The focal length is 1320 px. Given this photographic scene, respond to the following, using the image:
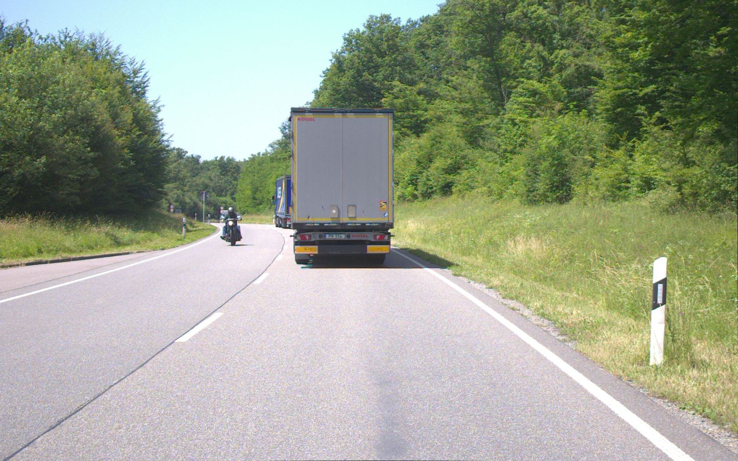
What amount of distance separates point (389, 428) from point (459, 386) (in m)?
2.16

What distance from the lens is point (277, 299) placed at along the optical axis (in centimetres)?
2176

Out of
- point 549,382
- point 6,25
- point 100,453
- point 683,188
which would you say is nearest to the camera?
point 100,453

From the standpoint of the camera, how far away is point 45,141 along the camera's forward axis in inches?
2277

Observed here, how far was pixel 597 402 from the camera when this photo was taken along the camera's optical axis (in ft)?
34.0

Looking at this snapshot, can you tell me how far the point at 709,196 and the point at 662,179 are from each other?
6.91 metres

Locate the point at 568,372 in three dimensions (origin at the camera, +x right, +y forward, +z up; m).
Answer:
(1.88, 12.27, -1.36)

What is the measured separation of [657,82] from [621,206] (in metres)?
12.0

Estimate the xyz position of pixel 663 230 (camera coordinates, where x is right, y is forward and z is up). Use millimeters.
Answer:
(7555, 33483, -123)

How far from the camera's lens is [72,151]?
195 feet

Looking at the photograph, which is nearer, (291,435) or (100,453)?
(100,453)

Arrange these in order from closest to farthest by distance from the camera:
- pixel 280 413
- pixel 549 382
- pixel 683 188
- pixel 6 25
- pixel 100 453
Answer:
1. pixel 100 453
2. pixel 280 413
3. pixel 549 382
4. pixel 683 188
5. pixel 6 25

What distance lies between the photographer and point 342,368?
12.6m

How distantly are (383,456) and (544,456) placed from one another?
100cm

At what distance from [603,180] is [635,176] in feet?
8.08

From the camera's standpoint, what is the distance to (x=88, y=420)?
9376mm

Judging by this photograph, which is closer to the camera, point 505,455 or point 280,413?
point 505,455

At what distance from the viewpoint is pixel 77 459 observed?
798cm

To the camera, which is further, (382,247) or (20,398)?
(382,247)

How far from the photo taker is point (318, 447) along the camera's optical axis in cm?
844

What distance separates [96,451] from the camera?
8.24m

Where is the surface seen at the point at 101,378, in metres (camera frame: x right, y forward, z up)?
(-2.35, 11.69, -1.35)

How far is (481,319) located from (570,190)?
40.4 meters
